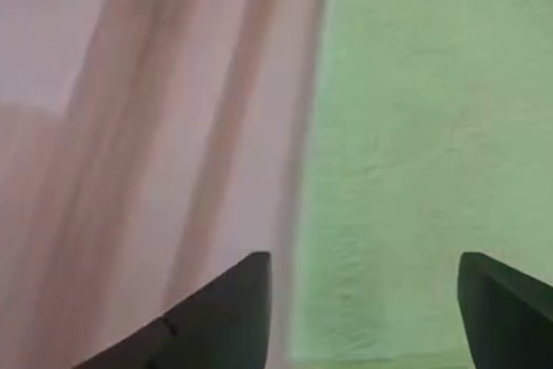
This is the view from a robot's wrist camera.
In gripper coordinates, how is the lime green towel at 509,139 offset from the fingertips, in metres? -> right by 0.057; up by 0.004; forward by 0.084
